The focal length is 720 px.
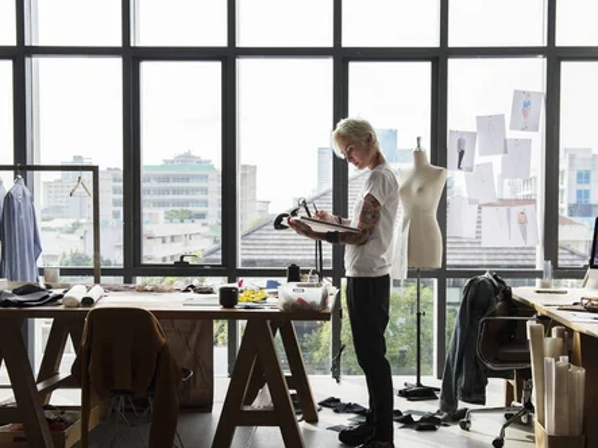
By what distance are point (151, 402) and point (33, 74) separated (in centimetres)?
337

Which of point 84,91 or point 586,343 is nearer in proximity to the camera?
point 586,343

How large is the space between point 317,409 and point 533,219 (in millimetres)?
2251

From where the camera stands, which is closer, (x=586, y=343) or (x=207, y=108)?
(x=586, y=343)

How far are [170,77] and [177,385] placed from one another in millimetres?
3032

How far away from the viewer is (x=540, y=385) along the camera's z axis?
3219 mm

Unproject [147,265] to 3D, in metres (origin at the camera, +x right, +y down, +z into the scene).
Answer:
(-1.17, 0.32, 5.61)

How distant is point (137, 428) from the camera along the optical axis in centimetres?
422

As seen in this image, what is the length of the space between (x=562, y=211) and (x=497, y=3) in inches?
65.2

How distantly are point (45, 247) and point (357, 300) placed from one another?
313cm

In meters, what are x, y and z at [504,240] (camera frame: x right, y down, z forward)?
(1.58, 0.13, 5.45)

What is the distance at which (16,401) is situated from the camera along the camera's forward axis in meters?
3.65

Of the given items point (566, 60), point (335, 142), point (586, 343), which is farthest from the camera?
point (566, 60)

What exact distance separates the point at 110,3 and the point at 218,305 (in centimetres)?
299

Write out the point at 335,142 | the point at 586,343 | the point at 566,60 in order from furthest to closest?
the point at 566,60
the point at 335,142
the point at 586,343

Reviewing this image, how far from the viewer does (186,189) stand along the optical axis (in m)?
5.61

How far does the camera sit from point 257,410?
3.54 metres

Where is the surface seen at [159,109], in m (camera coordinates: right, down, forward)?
(-1.08, -0.88, 5.62)

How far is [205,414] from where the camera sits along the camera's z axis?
14.7 ft

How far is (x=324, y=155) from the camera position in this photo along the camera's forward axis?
5557 millimetres

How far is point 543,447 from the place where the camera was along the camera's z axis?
3.11 m

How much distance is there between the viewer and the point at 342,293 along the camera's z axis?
5625 mm
